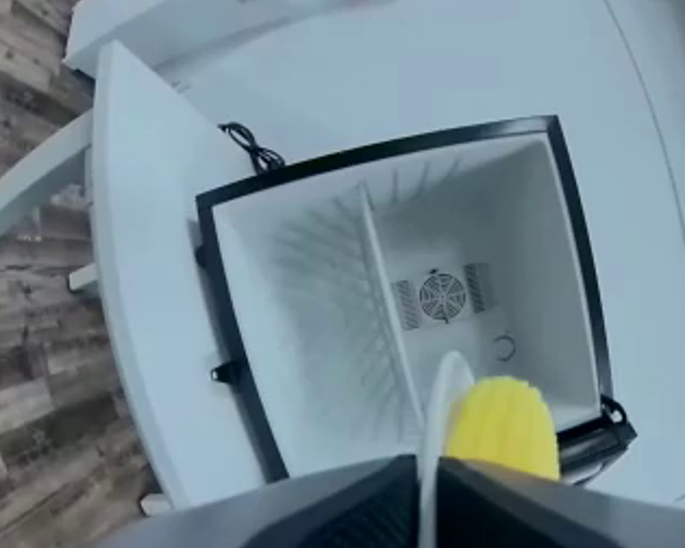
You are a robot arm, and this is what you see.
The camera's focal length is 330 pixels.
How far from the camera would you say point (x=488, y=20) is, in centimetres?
98.5 centimetres

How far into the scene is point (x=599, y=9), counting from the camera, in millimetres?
908 millimetres

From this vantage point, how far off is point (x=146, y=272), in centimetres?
32.9 centimetres

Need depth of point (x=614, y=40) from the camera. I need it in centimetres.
89.7 centimetres

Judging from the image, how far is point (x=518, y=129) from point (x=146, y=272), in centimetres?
43.9 centimetres

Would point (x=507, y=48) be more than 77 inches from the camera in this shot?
No

